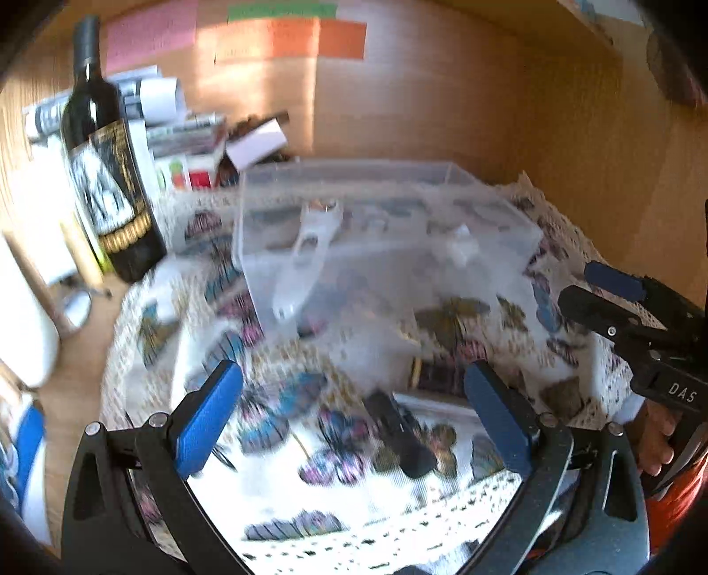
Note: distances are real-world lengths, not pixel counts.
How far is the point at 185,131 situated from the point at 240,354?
229 millimetres

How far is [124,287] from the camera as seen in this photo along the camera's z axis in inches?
8.34

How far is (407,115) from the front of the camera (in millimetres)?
364

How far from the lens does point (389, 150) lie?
1.312ft

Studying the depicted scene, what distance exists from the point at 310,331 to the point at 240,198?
115 millimetres

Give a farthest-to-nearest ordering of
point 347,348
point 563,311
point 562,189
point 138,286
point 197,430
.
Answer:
point 562,189 → point 138,286 → point 347,348 → point 563,311 → point 197,430

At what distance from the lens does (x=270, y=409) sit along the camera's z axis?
0.150 m

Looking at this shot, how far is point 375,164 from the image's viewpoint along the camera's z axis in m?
0.276

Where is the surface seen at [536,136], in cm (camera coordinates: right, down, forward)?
(32.6, -26.7, 34.8)

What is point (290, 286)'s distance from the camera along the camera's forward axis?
16.5 cm

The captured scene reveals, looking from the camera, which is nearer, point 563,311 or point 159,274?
point 563,311

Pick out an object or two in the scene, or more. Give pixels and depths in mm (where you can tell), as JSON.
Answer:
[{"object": "small white block", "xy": [460, 250], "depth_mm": 188}, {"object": "wine bottle", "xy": [111, 177]}, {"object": "clear plastic bin", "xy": [443, 283]}]

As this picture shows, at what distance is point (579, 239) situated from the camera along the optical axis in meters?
0.317

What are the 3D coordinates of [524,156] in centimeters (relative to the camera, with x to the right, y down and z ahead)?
(31.7, -24.2, 39.2)

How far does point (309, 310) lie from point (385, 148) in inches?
12.53

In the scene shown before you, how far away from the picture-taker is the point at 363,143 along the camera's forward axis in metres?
0.381

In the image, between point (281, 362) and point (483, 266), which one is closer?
point (281, 362)

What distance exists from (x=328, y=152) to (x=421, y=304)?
28.4 centimetres
